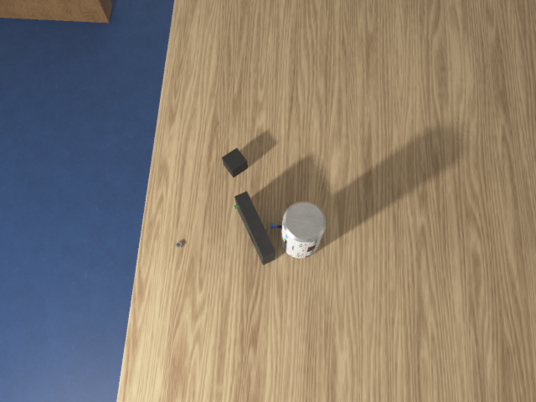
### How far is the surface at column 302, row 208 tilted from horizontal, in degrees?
0

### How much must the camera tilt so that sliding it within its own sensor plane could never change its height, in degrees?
19

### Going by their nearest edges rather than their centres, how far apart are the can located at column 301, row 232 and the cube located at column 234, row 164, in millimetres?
131

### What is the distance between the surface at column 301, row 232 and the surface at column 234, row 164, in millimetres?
204

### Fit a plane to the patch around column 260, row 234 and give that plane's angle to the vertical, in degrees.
90

